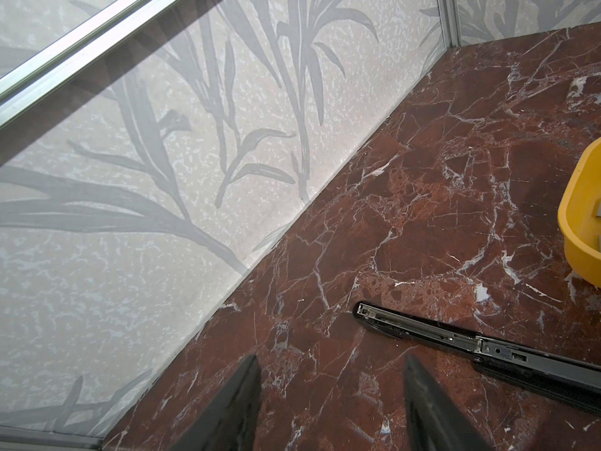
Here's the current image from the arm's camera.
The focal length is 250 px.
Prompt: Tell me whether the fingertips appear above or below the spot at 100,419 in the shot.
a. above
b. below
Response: a

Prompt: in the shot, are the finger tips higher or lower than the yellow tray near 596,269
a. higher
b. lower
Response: b

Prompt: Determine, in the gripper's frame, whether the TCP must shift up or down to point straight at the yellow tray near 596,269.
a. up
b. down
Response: b

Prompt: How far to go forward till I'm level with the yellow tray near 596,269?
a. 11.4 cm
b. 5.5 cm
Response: a

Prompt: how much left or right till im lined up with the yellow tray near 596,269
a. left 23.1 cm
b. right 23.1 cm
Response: b

